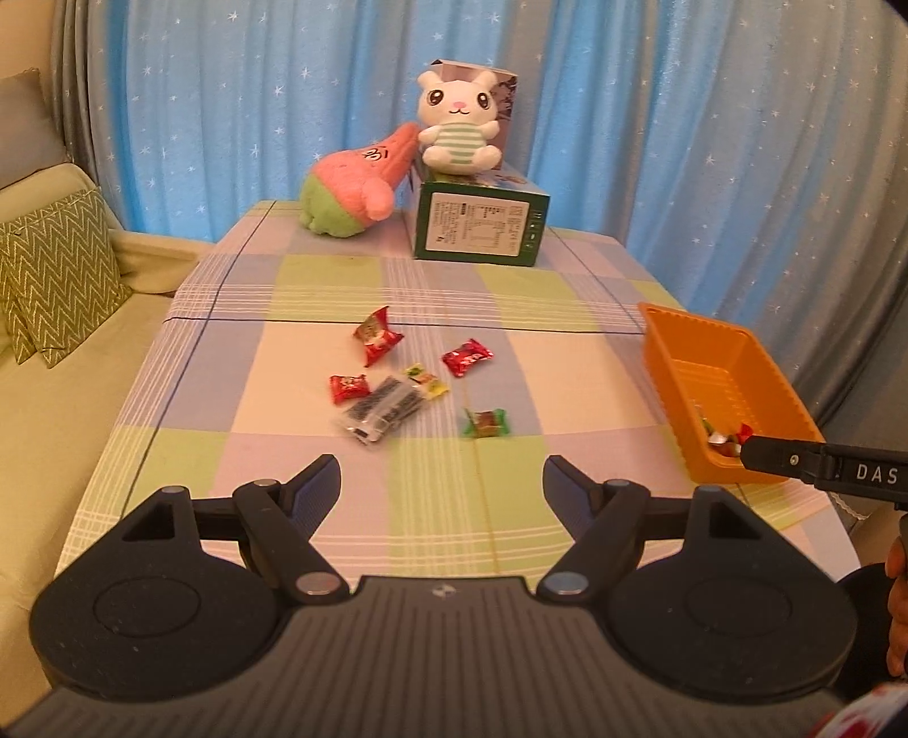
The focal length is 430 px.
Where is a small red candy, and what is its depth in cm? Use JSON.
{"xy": [345, 388], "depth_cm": 39.3}
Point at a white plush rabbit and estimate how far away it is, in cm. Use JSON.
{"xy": [458, 111], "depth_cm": 55.8}
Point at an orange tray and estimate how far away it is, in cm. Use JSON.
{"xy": [707, 365], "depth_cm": 53.6}
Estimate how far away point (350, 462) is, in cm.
34.4
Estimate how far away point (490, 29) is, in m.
0.711
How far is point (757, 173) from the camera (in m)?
0.767
